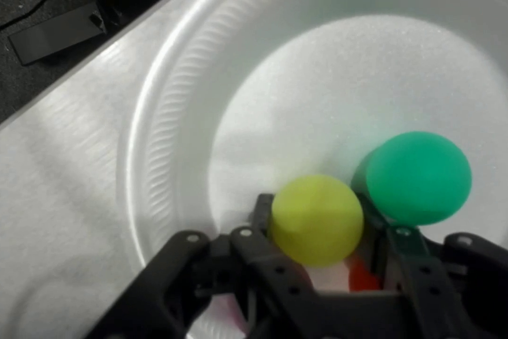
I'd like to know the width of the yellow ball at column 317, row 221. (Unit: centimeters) about 3.9 centimeters
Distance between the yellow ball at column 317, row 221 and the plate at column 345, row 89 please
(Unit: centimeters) about 6.4 centimeters
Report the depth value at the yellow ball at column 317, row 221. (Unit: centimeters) about 14.1 centimeters
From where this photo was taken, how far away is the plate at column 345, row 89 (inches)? about 6.3 inches
